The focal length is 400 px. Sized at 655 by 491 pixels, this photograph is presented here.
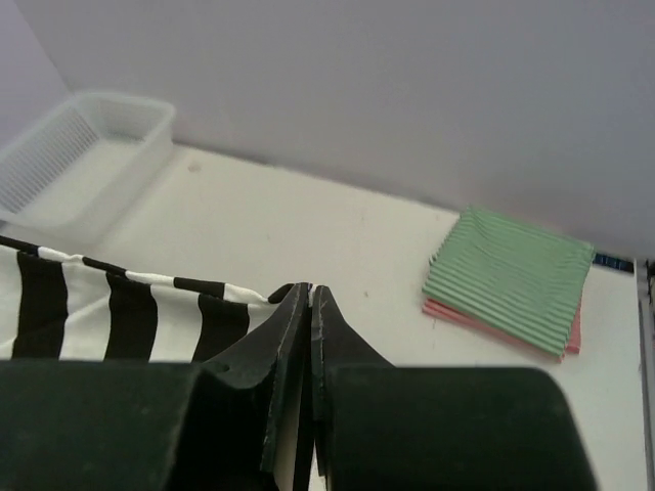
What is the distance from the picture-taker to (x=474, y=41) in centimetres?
50.1

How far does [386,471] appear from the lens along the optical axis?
29mm

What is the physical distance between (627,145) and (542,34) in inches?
7.69

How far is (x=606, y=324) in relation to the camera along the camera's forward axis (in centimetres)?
57.7

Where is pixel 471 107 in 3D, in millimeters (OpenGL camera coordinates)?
(206, 206, -572)

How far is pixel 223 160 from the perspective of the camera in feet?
2.795

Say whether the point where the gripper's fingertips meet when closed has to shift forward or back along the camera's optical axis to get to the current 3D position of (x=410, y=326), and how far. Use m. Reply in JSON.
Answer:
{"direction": "forward", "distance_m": 0.446}

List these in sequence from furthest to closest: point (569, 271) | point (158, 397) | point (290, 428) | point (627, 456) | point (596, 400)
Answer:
point (569, 271) → point (596, 400) → point (627, 456) → point (290, 428) → point (158, 397)

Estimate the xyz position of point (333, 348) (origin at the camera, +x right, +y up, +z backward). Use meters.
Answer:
(0.001, -0.021, -0.087)

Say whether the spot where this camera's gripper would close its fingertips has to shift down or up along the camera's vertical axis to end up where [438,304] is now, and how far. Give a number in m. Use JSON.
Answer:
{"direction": "down", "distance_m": 0.062}

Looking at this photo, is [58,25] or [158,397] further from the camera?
[58,25]

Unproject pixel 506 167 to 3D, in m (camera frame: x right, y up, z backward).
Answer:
(0.280, 0.133, -0.626)

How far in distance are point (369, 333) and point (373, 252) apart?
0.495 feet

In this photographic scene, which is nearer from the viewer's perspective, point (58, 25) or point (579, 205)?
point (579, 205)

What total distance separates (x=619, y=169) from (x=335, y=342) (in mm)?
633

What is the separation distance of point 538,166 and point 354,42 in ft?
1.081

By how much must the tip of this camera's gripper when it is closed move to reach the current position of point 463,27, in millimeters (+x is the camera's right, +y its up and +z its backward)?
(175, 296, -344)

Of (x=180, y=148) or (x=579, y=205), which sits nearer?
(x=579, y=205)

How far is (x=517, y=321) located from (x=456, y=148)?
280 millimetres

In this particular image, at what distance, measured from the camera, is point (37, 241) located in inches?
29.31

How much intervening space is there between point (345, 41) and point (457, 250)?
0.344m

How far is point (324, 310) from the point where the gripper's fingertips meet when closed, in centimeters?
3.5

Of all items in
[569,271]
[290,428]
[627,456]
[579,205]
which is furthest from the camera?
[579,205]

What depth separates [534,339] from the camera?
52.6 centimetres

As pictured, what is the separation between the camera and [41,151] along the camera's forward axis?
2.630 feet

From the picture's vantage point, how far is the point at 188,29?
0.654 m

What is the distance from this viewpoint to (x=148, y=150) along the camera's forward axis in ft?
2.505
